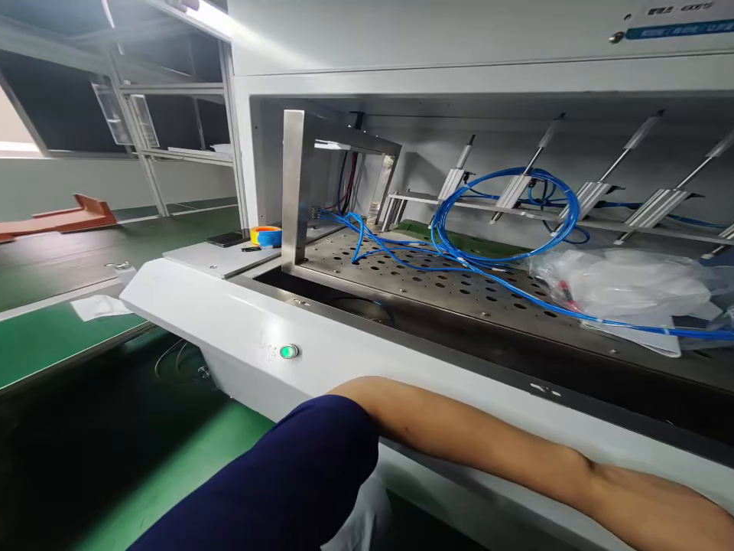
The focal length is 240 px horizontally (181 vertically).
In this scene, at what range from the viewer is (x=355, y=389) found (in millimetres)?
298

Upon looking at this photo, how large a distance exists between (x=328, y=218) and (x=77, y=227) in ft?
4.51

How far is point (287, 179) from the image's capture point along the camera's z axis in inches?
16.80

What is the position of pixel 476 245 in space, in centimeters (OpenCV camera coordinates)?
(34.5, -13.0, 85.0)

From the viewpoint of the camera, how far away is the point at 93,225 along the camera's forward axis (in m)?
1.08

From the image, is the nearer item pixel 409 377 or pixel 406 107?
pixel 409 377

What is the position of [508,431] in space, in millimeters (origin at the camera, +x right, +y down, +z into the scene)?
(145, 217, 281)

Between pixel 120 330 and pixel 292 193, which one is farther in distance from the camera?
pixel 120 330

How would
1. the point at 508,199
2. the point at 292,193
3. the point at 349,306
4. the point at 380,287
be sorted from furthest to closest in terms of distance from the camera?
the point at 349,306
the point at 508,199
the point at 380,287
the point at 292,193

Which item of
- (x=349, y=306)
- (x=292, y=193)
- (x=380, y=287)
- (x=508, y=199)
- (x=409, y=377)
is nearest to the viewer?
(x=409, y=377)

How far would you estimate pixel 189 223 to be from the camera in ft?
5.19

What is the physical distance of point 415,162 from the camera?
998 millimetres

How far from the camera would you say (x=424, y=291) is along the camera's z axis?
1.732ft

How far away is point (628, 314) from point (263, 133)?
3.038 feet

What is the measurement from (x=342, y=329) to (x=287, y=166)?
395 mm

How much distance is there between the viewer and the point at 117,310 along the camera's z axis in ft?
1.95

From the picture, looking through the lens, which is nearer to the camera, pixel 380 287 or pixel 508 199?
pixel 380 287

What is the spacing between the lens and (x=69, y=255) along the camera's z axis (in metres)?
0.80

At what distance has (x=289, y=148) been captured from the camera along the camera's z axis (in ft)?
1.28

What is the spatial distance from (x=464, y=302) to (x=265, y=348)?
0.40m

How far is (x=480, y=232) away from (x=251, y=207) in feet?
3.03

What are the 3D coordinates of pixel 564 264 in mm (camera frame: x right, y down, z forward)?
(456, -34, 652)

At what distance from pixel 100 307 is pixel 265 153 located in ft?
2.57
